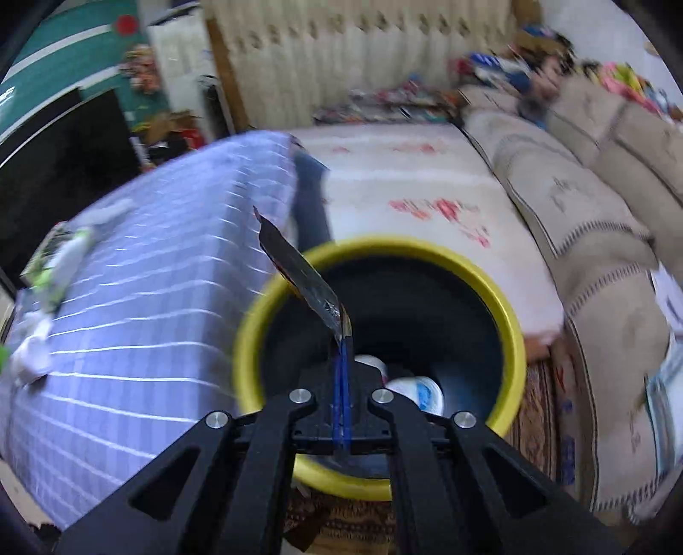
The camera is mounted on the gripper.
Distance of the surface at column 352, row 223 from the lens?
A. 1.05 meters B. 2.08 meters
A

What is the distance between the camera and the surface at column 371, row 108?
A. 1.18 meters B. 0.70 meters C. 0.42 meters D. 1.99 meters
D

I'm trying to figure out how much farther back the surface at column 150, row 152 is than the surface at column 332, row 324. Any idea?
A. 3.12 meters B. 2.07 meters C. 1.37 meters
C

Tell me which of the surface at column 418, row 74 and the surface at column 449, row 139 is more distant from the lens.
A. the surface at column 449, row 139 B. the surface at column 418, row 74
B

